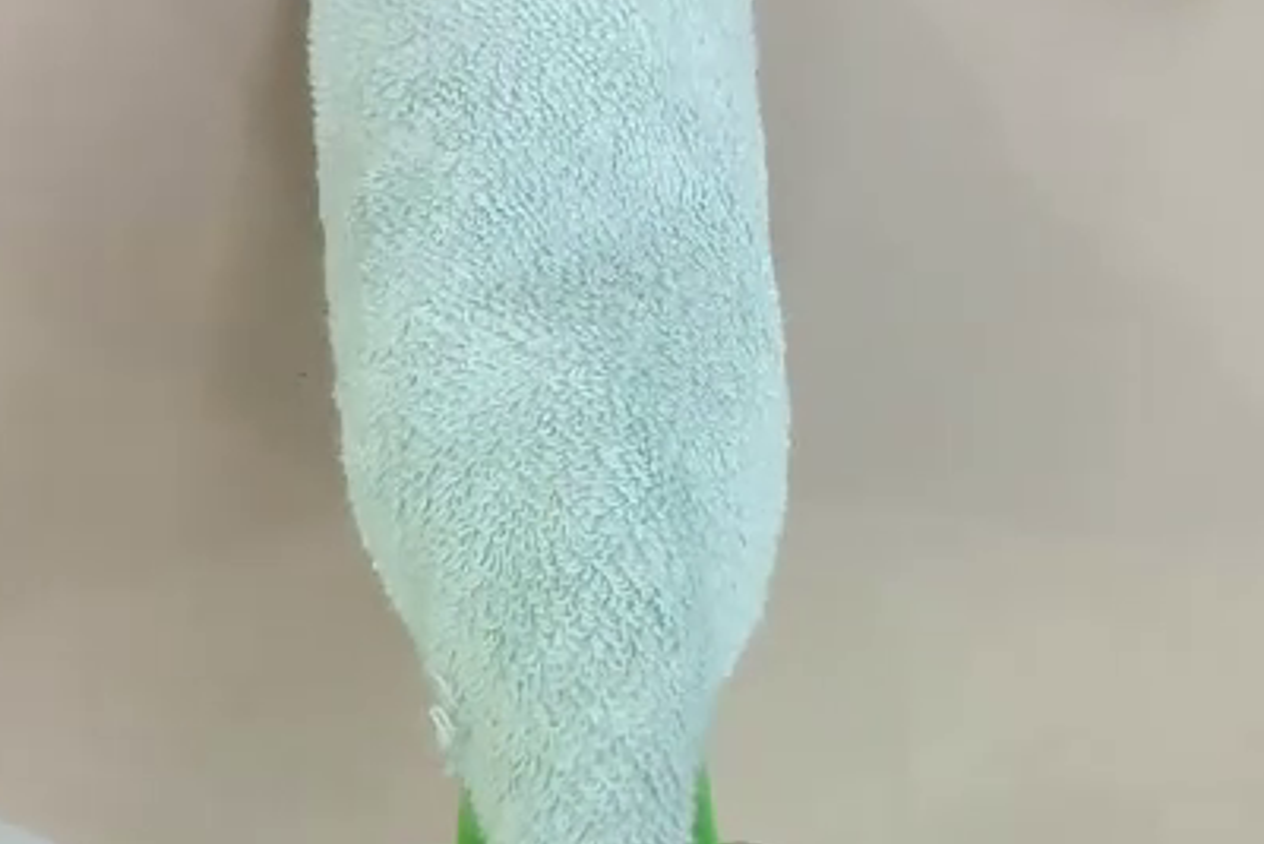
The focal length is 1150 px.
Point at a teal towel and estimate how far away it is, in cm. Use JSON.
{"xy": [554, 330], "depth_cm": 14.5}
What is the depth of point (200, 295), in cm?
26.1
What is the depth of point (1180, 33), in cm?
26.0
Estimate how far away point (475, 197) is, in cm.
15.2
